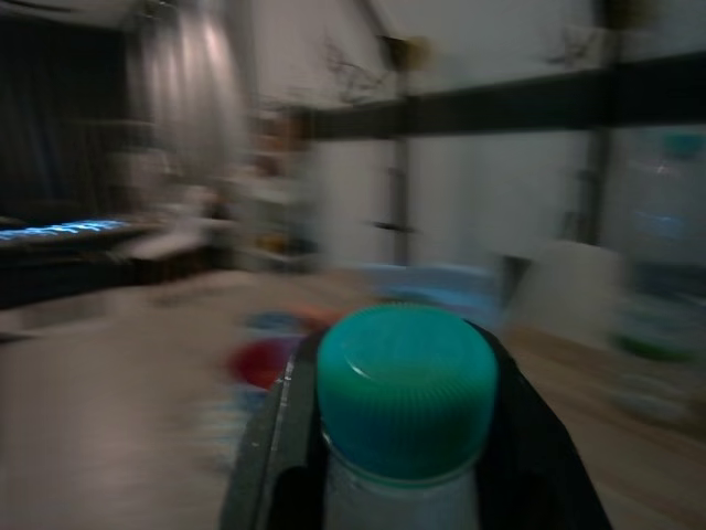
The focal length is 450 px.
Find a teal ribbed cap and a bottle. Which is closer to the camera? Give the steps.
Teal ribbed cap: pixel (408, 381), depth ≈ 6.4 cm
Bottle: pixel (660, 337), depth ≈ 42.4 cm
Compare the depths: 6.4 < 42.4
Answer: teal ribbed cap
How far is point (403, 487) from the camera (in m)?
0.065
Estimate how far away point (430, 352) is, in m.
0.070
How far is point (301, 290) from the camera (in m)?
0.922
